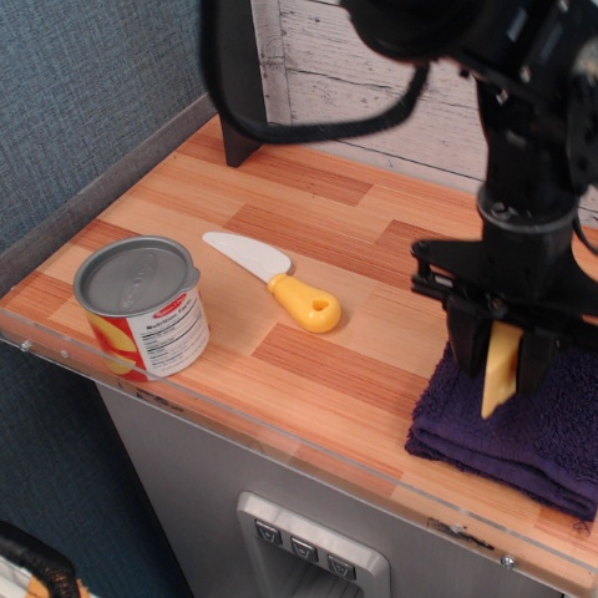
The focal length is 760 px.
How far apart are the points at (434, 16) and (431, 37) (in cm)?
0.7
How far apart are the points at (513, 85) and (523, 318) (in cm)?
14.4
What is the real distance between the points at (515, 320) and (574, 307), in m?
0.035
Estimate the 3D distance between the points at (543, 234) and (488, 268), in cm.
3.8
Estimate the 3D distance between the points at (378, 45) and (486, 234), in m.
0.129
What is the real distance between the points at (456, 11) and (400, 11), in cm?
1.5
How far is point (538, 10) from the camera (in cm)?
22.4
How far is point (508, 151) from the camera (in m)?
0.286
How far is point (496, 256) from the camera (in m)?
0.322
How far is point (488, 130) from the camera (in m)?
0.299
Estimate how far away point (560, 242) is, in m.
0.327
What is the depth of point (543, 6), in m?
0.223
